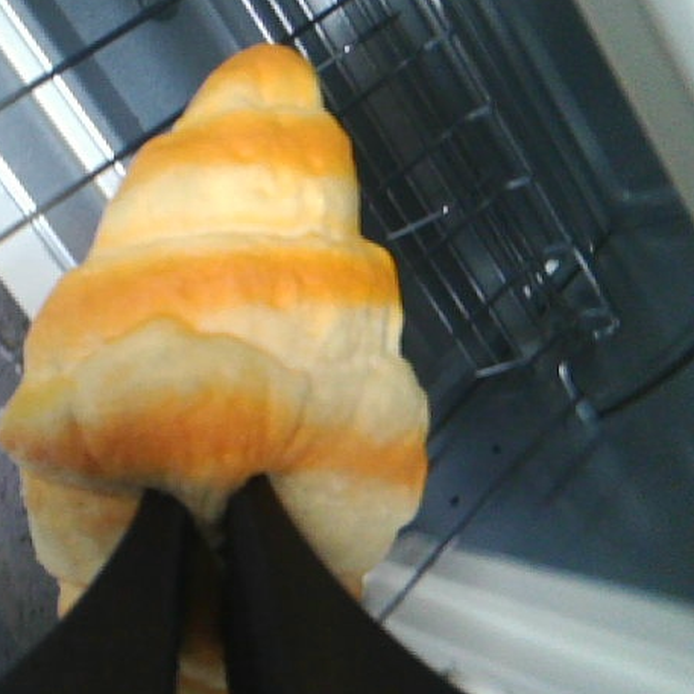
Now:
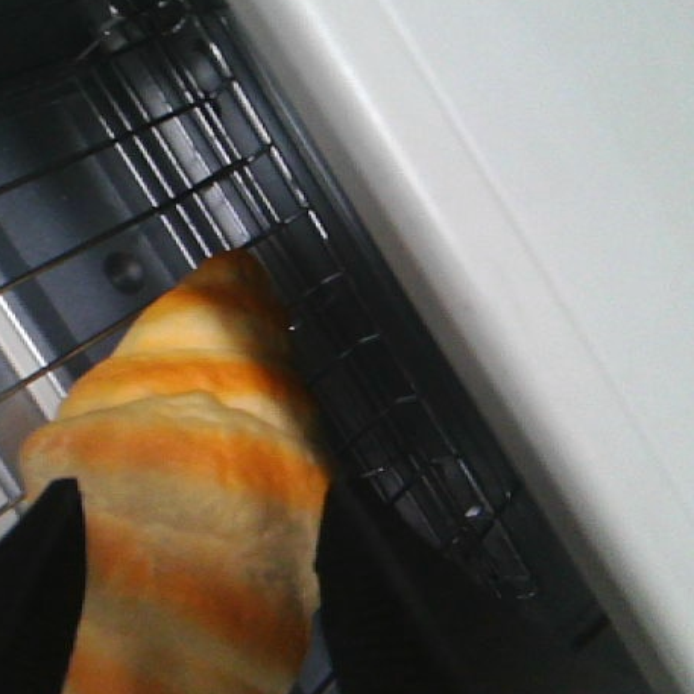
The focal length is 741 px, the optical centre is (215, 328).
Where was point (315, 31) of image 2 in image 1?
out of view
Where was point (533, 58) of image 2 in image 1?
out of view
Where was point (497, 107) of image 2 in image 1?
out of view
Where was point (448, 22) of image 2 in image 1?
out of view
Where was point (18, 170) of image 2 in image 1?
out of view
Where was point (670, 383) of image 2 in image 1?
out of view
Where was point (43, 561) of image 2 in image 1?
on the gripper
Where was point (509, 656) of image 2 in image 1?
on the gripper
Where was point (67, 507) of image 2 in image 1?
on the gripper
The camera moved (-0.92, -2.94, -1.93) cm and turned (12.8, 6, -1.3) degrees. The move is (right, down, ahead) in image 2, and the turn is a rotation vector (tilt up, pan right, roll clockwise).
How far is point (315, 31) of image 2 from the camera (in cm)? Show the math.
Match in image 1: out of view, so can't triangulate
Depth ≈ 9.3 cm
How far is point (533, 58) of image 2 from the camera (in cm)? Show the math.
Match in image 1: out of view, so can't triangulate
Depth ≈ 11.9 cm
